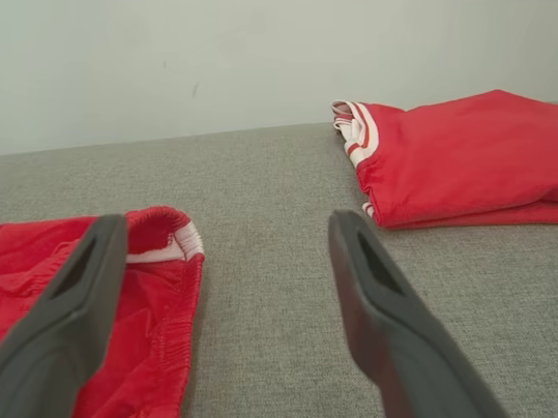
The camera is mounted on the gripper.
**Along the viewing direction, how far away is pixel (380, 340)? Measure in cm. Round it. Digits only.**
8

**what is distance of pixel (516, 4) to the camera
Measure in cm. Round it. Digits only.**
53

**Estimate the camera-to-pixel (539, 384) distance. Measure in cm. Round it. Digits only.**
20

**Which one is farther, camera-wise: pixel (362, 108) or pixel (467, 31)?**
pixel (467, 31)

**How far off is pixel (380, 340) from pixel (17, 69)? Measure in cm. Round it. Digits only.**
58

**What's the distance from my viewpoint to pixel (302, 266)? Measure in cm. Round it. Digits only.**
27

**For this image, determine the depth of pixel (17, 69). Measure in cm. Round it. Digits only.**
54

